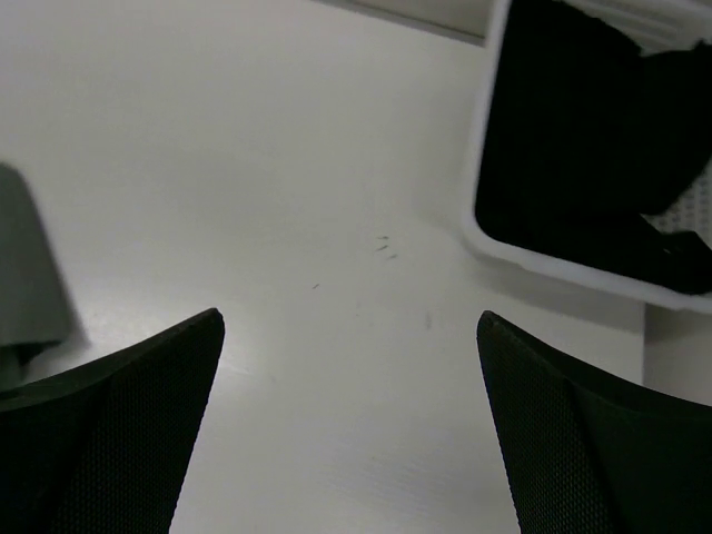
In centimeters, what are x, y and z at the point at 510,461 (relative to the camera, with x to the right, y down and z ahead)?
(3.8, 5.2, 11.4)

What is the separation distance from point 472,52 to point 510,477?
54.2 centimetres

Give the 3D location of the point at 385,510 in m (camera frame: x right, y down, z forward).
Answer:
(0.017, 0.219, 0.386)

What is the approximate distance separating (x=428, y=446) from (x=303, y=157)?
320 millimetres

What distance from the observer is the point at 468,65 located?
0.535m

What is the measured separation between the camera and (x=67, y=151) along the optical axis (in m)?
0.446

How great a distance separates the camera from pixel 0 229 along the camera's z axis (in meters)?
0.396

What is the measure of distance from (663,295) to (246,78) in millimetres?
476

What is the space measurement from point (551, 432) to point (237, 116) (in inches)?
18.65

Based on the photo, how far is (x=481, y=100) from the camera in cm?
40.0

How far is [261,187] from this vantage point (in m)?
0.459

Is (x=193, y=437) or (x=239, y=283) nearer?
(x=193, y=437)

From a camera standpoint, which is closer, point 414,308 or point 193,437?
point 193,437

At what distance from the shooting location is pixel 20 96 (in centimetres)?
45.7

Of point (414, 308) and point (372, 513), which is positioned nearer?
point (372, 513)

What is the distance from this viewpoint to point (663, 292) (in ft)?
1.227

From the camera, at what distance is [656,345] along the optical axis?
494 millimetres
